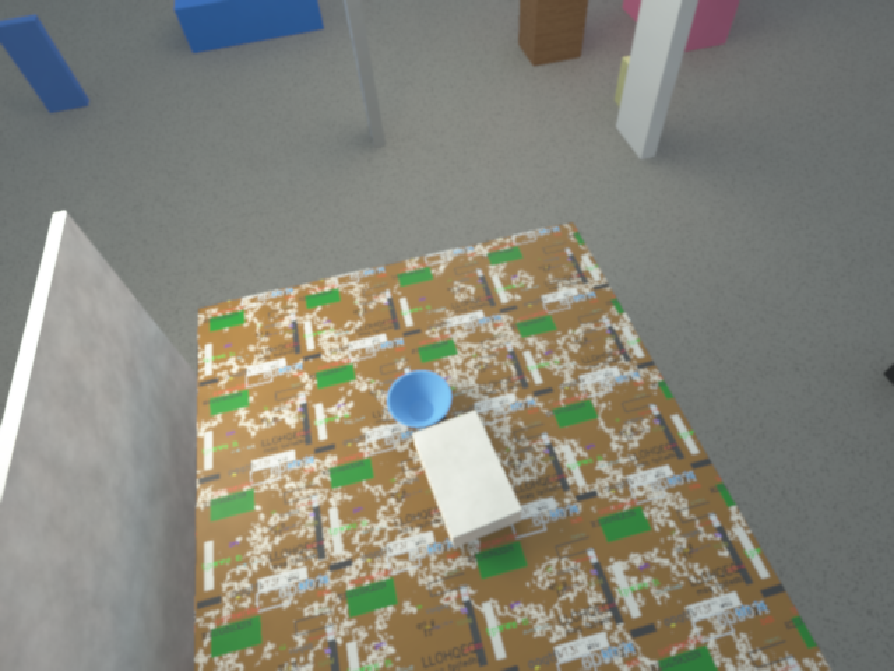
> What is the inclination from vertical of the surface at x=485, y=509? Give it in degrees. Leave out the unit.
90
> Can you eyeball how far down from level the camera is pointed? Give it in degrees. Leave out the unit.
54
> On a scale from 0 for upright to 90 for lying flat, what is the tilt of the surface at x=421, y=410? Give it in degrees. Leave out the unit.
90
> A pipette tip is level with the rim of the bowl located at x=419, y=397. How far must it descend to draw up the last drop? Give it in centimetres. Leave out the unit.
4.6
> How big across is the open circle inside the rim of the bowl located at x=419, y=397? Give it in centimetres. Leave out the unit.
10.6
